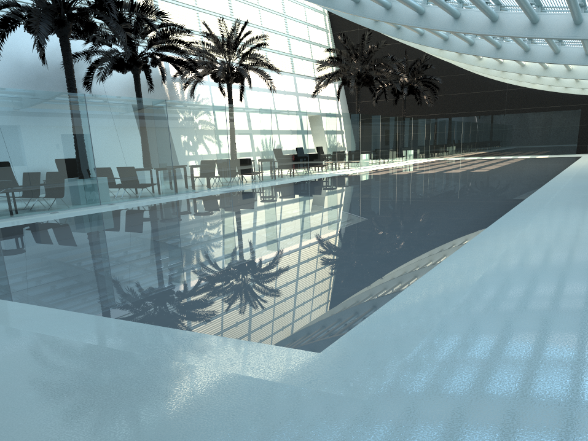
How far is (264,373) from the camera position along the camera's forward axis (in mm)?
3020

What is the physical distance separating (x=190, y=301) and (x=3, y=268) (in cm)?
323

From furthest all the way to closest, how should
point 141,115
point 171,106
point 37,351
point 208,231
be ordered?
1. point 171,106
2. point 141,115
3. point 208,231
4. point 37,351

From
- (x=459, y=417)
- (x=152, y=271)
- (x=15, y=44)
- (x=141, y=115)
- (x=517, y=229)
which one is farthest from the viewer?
(x=15, y=44)

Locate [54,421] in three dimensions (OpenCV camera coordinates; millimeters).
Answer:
(-1172, 973, 2484)

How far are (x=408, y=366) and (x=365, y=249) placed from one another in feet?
12.8

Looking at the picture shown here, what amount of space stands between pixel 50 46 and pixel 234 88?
36.9 ft

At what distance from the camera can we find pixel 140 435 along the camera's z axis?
7.63ft

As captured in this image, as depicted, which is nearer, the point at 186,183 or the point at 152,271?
the point at 152,271

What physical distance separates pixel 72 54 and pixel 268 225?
576 inches

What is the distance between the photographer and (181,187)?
54.5ft

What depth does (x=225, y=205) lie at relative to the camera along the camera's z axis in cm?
1310

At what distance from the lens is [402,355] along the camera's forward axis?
127 inches

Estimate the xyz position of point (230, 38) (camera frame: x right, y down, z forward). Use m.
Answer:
(-2.80, -7.87, 25.40)

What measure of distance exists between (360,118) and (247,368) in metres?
26.2

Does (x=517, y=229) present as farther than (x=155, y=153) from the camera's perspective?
No

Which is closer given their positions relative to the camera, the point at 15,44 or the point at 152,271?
the point at 152,271

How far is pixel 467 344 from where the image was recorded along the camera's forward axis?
3.32 metres

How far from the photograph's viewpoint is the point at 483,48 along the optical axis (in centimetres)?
2053

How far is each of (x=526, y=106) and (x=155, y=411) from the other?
128 feet

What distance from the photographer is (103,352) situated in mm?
3414

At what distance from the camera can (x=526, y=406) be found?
8.09 feet

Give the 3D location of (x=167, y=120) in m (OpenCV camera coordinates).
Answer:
(-3.63, -2.80, 16.09)
